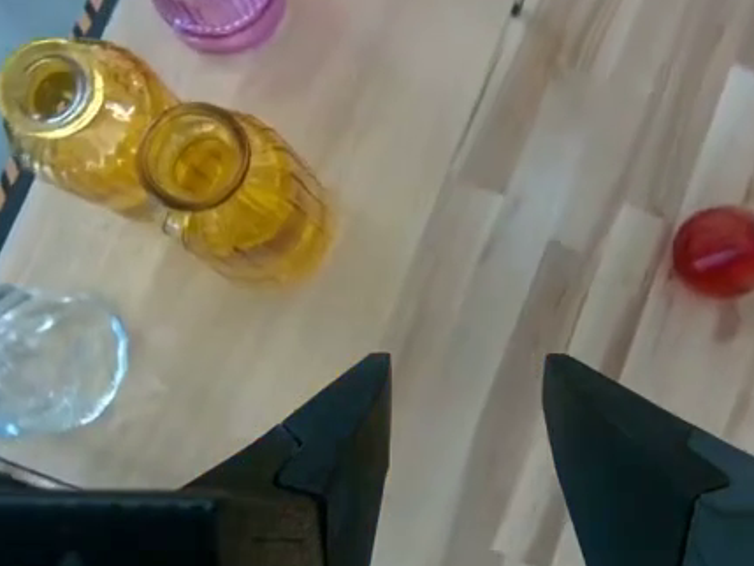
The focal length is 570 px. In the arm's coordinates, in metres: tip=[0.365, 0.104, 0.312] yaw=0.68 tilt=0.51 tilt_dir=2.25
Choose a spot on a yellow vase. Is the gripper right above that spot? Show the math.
Yellow vase: at (81, 97)
Where the gripper would land: (439, 374)
Error right in the picture ≈ -0.130 m
Error up in the picture ≈ 0.096 m
Picture right, in the arm's axes = (cos(yaw), sin(yaw)) = (cos(0.68), sin(0.68)) = (0.778, 0.629)
Picture up, in the arm's axes = (-sin(yaw), cos(yaw)) = (-0.629, 0.778)
Move = error right × picture right + error up × picture up = -0.130 × (0.778, 0.629) + 0.096 × (-0.629, 0.778) = (-0.162, -0.007) m
Target = tip + move = (0.365, 0.104) + (-0.162, -0.007) = (0.203, 0.097) m
Distance to move = √((-0.162)² + (-0.007)²) = 0.162 m
Lined up (within 0.02 m)? 0.162 ≥ 0.02, so no
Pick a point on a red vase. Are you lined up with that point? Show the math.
Red vase: at (733, 241)
Where the gripper would land: (439, 374)
Error right in the picture ≈ 0.195 m
Error up in the picture ≈ 0.087 m
Picture right, in the arm's axes = (cos(yaw), sin(yaw)) = (cos(0.68), sin(0.68)) = (0.778, 0.629)
Picture up, in the arm's axes = (-sin(yaw), cos(yaw)) = (-0.629, 0.778)
Move = error right × picture right + error up × picture up = 0.195 × (0.778, 0.629) + 0.087 × (-0.629, 0.778) = (0.097, 0.190) m
Target = tip + move = (0.365, 0.104) + (0.097, 0.190) = (0.462, 0.294) m
Distance to move = √(0.097² + 0.190²) = 0.213 m
Lined up (within 0.02 m)? 0.213 ≥ 0.02, so no
